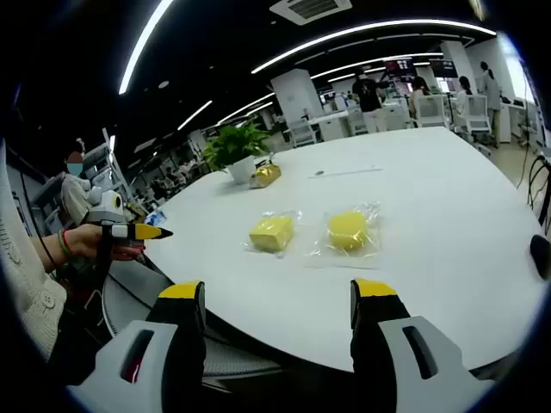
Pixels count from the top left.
Q: The spot at (403, 120) is how far from the spot at (201, 169)? In centimetres, please. Roughly is fine.
A: about 525 centimetres
Q: The spot at (179, 258) is how far from the spot at (397, 204)? In centimetres, please. Roughly is fine.
A: about 65 centimetres
Q: The spot at (207, 132) is how far from the spot at (335, 247)? In centimetres, please. Roughly is fine.
A: about 594 centimetres
